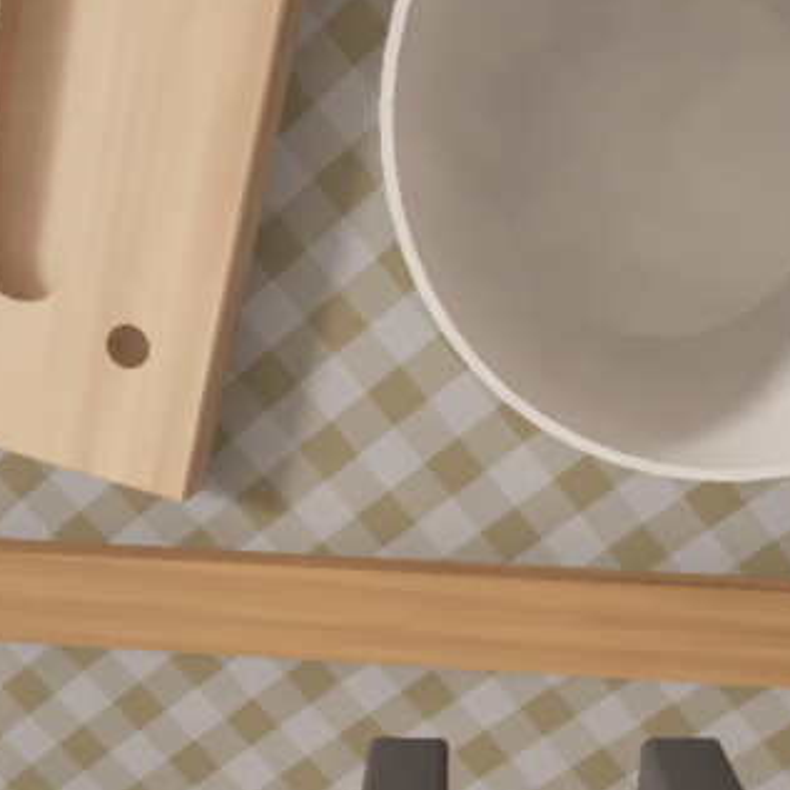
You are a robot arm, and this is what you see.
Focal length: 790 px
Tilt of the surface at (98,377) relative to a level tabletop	0°
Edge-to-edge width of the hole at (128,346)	0.7 centimetres
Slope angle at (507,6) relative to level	72°
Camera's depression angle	76°
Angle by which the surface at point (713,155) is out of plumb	90°
